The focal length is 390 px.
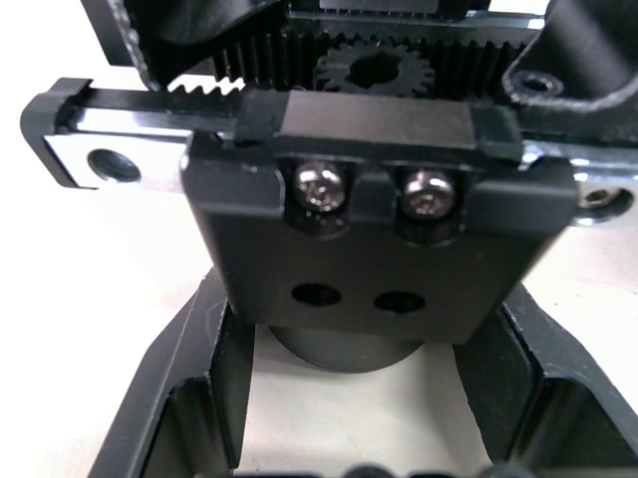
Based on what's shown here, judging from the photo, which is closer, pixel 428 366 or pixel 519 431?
pixel 519 431

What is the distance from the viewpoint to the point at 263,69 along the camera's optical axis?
6.6 cm

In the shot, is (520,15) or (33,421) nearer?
(520,15)

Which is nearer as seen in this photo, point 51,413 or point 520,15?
point 520,15

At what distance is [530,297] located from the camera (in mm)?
70

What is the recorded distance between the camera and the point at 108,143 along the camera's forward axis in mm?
54

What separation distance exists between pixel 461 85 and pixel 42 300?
10.9 cm

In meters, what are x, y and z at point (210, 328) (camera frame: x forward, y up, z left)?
(0.065, -0.015, 0.018)

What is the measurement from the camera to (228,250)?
51 mm

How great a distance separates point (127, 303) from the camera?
0.326 ft

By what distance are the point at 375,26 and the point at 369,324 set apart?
4.8cm

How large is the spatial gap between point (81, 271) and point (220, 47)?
7.3cm

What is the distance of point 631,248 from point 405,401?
8.0cm

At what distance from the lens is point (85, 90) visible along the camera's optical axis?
58mm

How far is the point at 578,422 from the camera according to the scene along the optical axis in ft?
0.187

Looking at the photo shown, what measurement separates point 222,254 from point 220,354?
0.062ft

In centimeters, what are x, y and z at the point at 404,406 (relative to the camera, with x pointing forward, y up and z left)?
(8.6, -3.7, -1.9)

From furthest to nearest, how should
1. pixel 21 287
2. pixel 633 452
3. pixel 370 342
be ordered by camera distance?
pixel 21 287, pixel 370 342, pixel 633 452

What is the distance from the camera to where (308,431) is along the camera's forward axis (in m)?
0.084

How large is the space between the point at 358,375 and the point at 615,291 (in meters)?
0.072

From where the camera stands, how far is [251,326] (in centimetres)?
7.6

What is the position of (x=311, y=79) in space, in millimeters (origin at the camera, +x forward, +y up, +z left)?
(67, 27, 1)

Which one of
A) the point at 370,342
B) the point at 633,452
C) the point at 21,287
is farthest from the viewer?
the point at 21,287
